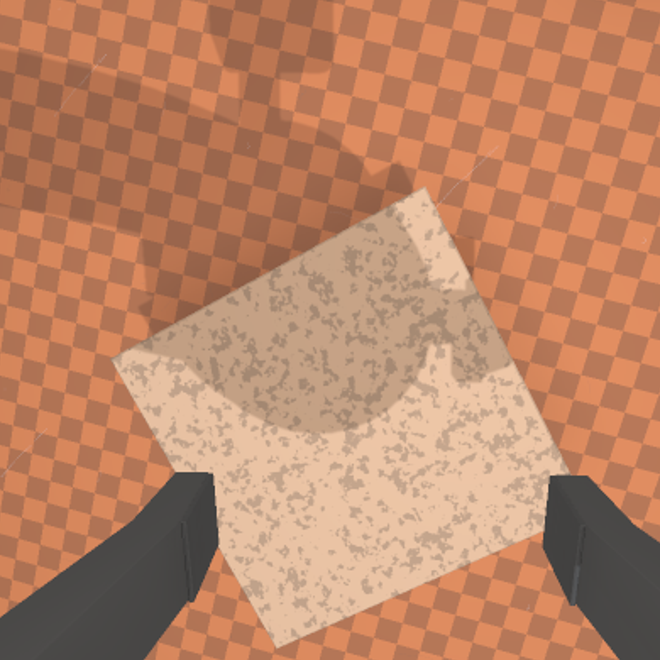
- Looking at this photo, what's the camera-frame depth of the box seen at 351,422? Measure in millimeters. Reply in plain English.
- The distance from the camera to the box seen at 351,422 is 212 mm.
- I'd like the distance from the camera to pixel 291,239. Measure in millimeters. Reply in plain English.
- In camera coordinates, pixel 291,239 has a depth of 268 mm.
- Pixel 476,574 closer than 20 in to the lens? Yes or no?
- Yes.
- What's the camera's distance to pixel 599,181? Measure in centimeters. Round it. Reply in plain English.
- The distance from the camera to pixel 599,181 is 24 cm.
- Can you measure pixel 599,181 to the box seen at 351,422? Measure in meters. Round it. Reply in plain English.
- Straight-line distance, pixel 599,181 to the box seen at 351,422: 0.16 m.
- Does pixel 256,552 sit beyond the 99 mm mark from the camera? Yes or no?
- Yes.
